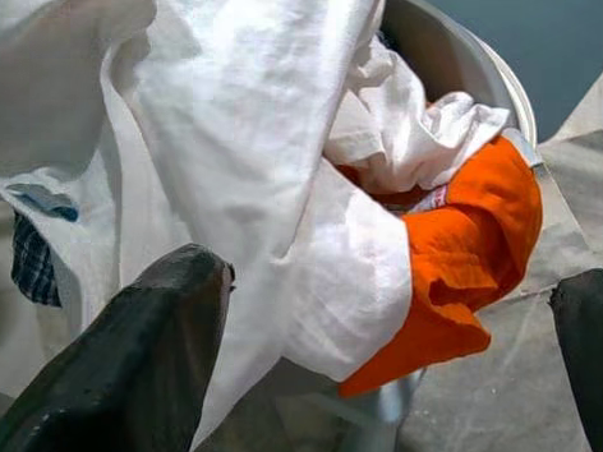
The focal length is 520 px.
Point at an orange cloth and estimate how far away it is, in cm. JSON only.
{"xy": [470, 252], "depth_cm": 29.6}
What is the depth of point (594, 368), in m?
0.087
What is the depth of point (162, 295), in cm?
7.6
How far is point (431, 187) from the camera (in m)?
0.333
